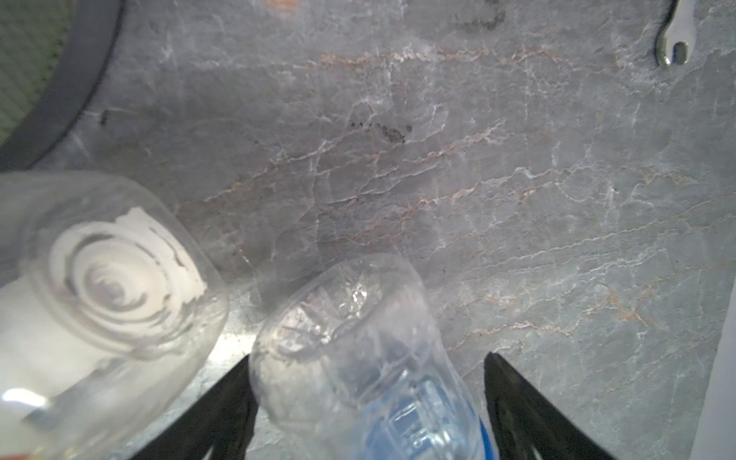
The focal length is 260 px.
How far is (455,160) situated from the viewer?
12.6 centimetres

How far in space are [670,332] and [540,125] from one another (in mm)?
180

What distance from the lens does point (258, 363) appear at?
0.303 feet

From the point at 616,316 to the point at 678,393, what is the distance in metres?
0.104

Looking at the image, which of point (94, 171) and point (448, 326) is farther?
point (448, 326)

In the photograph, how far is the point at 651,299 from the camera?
17.3cm

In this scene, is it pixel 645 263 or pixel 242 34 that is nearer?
pixel 242 34

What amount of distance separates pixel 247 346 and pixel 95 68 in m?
0.114

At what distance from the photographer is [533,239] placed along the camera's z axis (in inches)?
5.64

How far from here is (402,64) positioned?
0.113m

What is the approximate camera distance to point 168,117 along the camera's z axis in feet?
0.322

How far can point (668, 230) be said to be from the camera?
166mm

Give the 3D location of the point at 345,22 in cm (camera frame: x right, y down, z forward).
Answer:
(-1.1, -7.6, 10.6)

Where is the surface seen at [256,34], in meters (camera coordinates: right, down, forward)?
(-0.045, -0.068, 0.100)

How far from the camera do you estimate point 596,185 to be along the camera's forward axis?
14.7cm

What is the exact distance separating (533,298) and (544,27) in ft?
0.435

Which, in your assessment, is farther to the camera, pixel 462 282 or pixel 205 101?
pixel 462 282

